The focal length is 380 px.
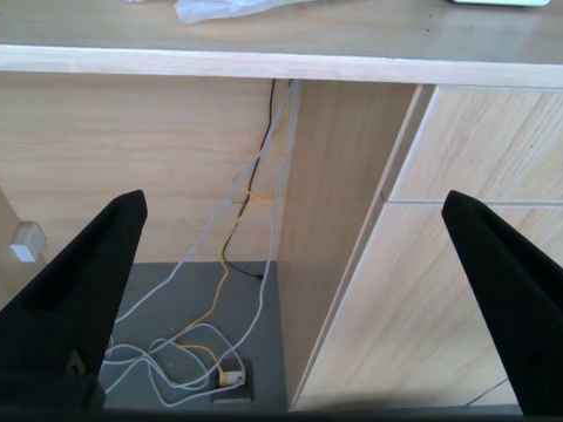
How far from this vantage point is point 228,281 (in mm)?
1187

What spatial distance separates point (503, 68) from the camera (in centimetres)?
30.0

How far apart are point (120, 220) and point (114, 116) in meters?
0.828

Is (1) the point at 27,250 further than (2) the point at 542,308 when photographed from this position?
Yes

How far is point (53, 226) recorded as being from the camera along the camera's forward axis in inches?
42.61

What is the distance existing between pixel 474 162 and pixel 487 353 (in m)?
0.493

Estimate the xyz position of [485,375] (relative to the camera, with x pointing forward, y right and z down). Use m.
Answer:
(0.799, 0.418, 0.340)

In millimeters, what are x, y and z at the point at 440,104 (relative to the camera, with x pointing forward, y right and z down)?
(323, 130, -87)

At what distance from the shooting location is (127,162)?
0.929m

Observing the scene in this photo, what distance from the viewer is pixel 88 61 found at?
0.270 meters

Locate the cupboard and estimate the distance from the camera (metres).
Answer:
[504,152], 0.377 metres

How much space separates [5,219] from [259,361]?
0.775m

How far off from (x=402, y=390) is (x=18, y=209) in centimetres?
107.1

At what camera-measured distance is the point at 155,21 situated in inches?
11.55

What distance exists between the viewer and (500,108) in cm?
33.3

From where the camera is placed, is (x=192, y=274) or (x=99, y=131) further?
(x=192, y=274)

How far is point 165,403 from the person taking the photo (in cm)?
98.1

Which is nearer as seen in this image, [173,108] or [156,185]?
[173,108]
